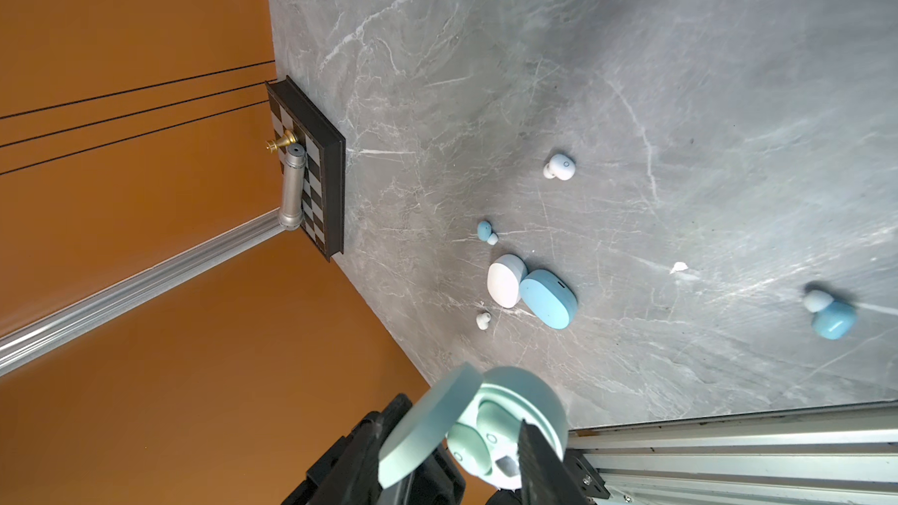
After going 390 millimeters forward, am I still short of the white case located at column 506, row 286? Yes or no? no
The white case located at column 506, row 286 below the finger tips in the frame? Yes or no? no
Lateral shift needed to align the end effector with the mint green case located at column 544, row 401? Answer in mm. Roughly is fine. 32 to the right
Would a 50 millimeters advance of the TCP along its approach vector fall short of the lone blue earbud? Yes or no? yes
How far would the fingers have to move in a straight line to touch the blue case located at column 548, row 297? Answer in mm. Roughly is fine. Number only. 251
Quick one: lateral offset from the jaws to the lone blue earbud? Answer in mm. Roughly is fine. 219 to the right
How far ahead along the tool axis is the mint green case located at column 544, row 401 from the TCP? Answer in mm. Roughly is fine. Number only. 20
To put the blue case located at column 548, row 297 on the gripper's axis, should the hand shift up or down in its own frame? down
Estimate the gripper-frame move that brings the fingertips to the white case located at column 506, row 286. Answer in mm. 59 to the right, 102 down, 247 forward
